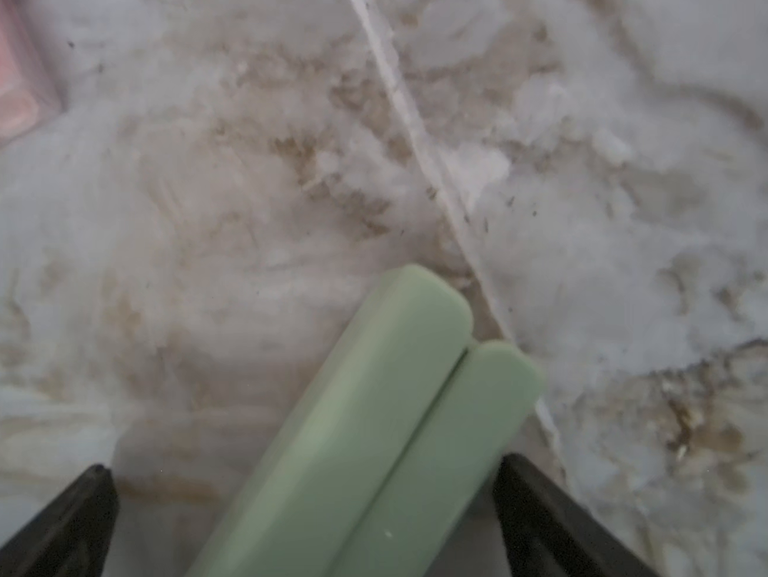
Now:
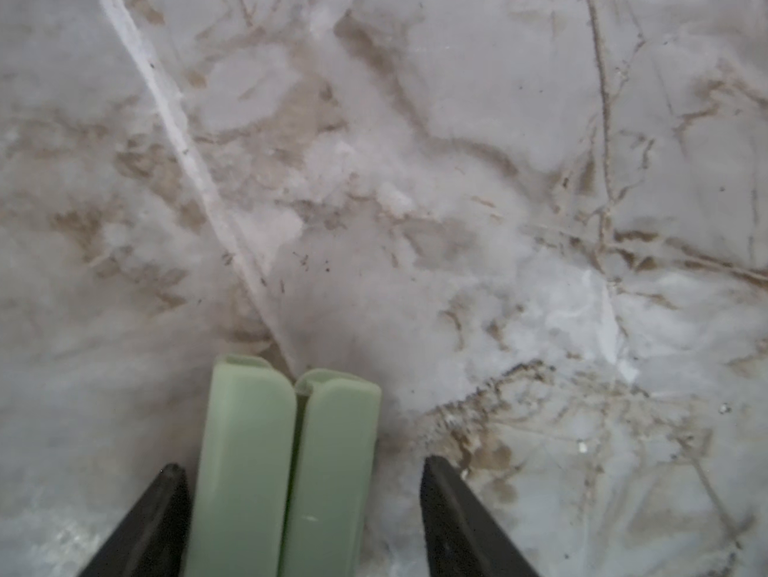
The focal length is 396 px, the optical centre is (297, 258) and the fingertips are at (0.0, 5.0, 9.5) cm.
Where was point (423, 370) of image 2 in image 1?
[638, 330]
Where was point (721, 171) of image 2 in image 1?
out of view
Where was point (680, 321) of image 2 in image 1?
out of view
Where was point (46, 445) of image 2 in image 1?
[258, 348]
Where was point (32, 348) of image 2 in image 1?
[249, 258]
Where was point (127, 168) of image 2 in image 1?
[340, 101]
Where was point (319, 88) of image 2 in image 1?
[532, 28]
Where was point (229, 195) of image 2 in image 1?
[436, 132]
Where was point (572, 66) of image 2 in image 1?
out of view
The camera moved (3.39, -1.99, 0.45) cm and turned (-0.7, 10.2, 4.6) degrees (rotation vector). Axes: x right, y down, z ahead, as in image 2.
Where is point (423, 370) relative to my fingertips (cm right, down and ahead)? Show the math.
Same point in image 1: (638, 330)
Lens distortion: small
With the camera's turn undone = (638, 330) rotated by (0.7, -10.2, -4.6) degrees = (534, 295)
Disparity in x = 534 − 423 = 111 px
Pixels from centre = 534 − 297 = 237 px
Depth = (focal length × move right − pixels from centre × move ahead) / disparity = (396 × 3.39 − 237 × 0.45) / 111 = (1342.44 − 106.65) / 111 = 1235.79 / 111 = 11.1 cm
Right of the camera ≈ 3.5 cm
Down from the camera ≈ 2.9 cm
Offset = (right, down, depth) − fingertips = (3.5, 2.9, 11.1) − (0.0, 5.0, 9.5) = (3.5, -2.1, 1.6) cm
Between the fingers? no
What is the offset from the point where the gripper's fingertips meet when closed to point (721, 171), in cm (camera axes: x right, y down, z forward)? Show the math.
Same point in image 1: out of view, so can't triangulate
Depth by eye ≈ 13.7 cm
Right of the camera = (x − centre x) × depth / focal length = (721 − 297) × 13.7 / 396 = 14.7 cm
Down from the camera = (y − centre y) × depth / focal length = (171 − 258) × 13.7 / 396 = -3.0 cm
Offset = (right, down, depth) − fingertips = (14.7, -3.0, 13.7) − (0.0, 5.0, 9.5) = (14.7, -8.0, 4.2) cm
Between the fingers? no
